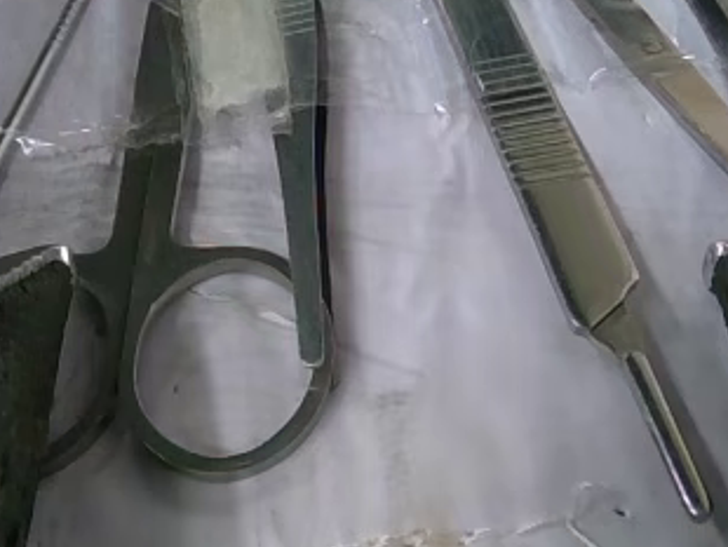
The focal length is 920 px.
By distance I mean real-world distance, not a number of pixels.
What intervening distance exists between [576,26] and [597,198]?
1.26 inches

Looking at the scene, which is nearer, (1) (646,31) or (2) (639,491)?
(2) (639,491)

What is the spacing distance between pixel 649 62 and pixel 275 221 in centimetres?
5.5

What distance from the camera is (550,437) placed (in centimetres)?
9.4

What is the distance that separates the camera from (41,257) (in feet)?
0.31

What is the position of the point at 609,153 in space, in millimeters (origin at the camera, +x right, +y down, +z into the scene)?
(30, -15, 115)

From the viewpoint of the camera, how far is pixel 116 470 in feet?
0.30

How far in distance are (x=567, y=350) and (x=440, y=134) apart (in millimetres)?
32

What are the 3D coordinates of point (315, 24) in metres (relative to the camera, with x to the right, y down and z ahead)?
(-0.007, -0.035, 0.126)

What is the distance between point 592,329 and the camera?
3.93 inches

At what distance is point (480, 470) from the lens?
3.62 inches

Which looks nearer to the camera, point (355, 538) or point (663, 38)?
point (355, 538)

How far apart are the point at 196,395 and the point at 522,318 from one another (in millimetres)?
36

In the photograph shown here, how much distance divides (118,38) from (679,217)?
0.08 m

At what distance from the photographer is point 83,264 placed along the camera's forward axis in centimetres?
10.5

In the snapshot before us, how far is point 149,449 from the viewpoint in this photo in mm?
93

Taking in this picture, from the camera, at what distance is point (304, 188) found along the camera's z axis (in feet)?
0.36

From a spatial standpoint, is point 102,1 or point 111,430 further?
point 102,1

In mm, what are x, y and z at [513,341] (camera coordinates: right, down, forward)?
(16, 7, 100)

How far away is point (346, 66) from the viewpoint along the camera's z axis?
122mm

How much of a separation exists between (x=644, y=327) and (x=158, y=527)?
55 millimetres
